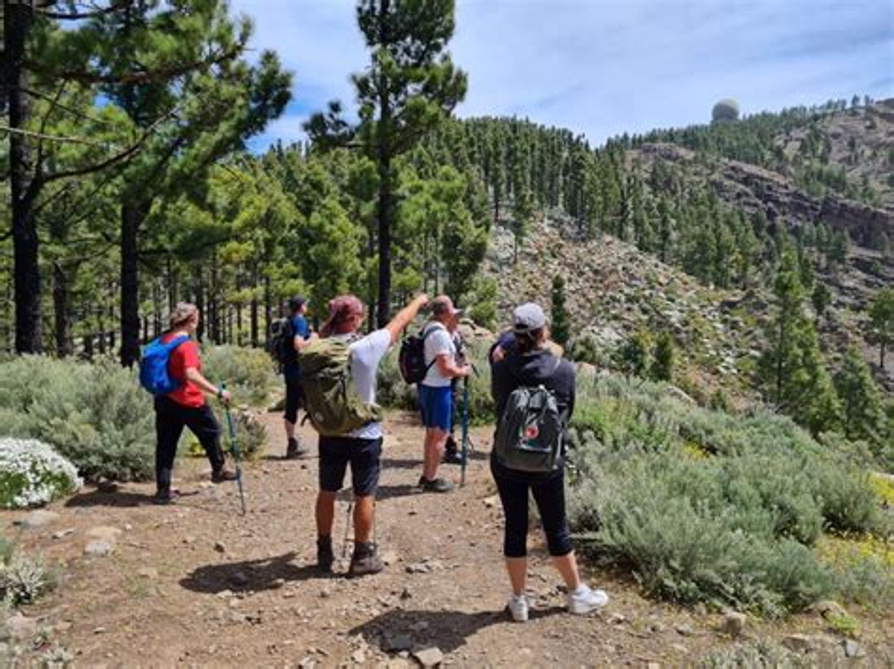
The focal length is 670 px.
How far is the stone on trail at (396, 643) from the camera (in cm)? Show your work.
Edges: (382, 642), (414, 642)
Physical size ≈ 18.8 cm
Size in pixels = 414 - 382 = 32 px
Distance = focal length × physical size / size in pixels = 670 × 18.8 / 32 = 393.6 cm
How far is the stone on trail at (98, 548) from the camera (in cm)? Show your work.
Edges: (84, 547), (113, 547)
Physical size ≈ 22.1 cm
Size in pixels = 113 - 84 = 29 px
Distance = focal length × physical size / size in pixels = 670 × 22.1 / 29 = 510.6 cm
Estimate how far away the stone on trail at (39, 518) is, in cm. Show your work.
Edges: (13, 521), (59, 516)
Physical size ≈ 37.7 cm
Size in pixels = √((59 - 13)² + (521 - 516)²) = 46 px
Distance = focal length × physical size / size in pixels = 670 × 37.7 / 46 = 549.1 cm
